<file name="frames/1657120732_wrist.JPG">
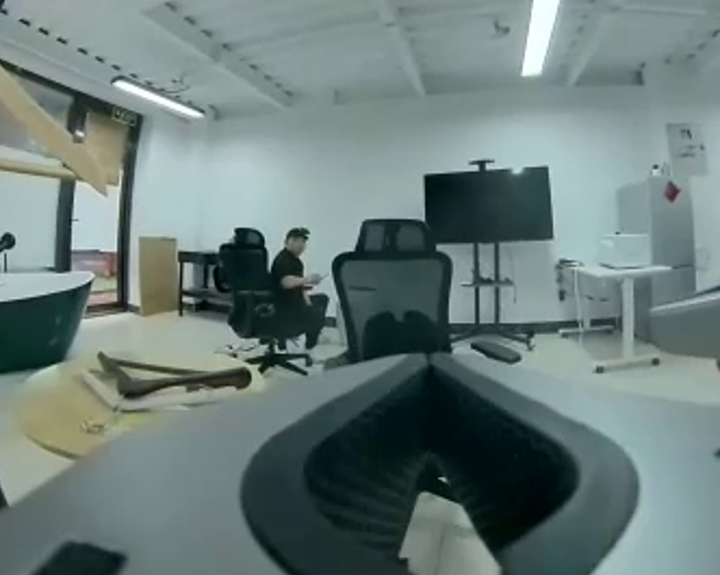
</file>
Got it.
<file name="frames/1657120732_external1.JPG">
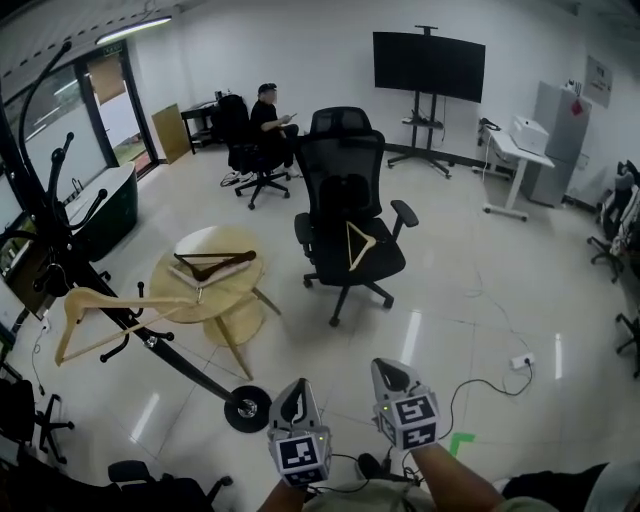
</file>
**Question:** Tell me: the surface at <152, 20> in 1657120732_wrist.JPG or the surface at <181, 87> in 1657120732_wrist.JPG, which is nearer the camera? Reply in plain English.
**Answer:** Looks like the surface at <152, 20> in 1657120732_wrist.JPG.

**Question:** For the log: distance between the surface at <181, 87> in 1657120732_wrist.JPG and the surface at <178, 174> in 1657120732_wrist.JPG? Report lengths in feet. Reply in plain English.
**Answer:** Approximately 6.2 ft.

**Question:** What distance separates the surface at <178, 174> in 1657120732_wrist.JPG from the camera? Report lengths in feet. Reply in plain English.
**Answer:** I'd estimate 21.2 ft.

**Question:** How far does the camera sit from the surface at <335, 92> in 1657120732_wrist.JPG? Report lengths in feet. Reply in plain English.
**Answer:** The depth is 17.4 ft.

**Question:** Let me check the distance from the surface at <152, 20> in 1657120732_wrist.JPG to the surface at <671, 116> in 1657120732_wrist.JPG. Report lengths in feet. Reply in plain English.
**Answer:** Around 23.6 ft.

